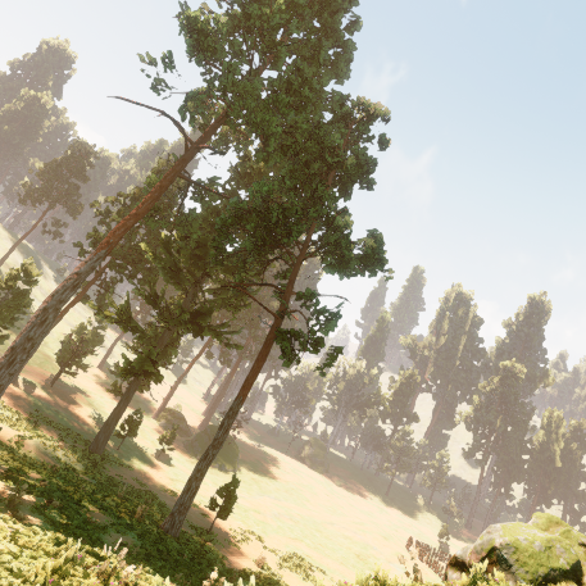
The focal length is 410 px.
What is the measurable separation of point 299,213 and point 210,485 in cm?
3321

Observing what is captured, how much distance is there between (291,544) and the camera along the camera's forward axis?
3671 cm

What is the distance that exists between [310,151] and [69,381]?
46.1m

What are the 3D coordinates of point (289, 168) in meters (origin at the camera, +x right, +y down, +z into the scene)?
(-0.14, -8.13, 26.04)

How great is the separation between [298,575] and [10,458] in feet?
65.5

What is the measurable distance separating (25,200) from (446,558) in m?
80.3

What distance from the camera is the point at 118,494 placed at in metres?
24.5

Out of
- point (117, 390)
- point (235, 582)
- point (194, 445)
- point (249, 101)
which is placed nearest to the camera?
point (235, 582)

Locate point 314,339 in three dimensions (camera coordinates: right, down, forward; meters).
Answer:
(1.33, 2.43, 22.89)

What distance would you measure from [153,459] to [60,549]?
33.9 meters

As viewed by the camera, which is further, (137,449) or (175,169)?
(137,449)

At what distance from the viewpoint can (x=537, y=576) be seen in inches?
326

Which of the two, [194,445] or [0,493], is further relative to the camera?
[194,445]

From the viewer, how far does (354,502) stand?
71976mm

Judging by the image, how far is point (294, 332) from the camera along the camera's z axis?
21695mm

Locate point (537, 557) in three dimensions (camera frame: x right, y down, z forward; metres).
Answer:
(5.17, 5.50, 8.55)

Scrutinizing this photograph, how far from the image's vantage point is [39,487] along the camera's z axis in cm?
1854

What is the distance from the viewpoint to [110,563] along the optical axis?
440 inches

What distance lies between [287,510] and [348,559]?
8.84m

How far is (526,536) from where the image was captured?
8.97 metres

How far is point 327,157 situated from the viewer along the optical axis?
1018 inches

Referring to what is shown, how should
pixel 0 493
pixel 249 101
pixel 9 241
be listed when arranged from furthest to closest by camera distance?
pixel 9 241, pixel 249 101, pixel 0 493

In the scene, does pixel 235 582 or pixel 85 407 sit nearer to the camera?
pixel 235 582
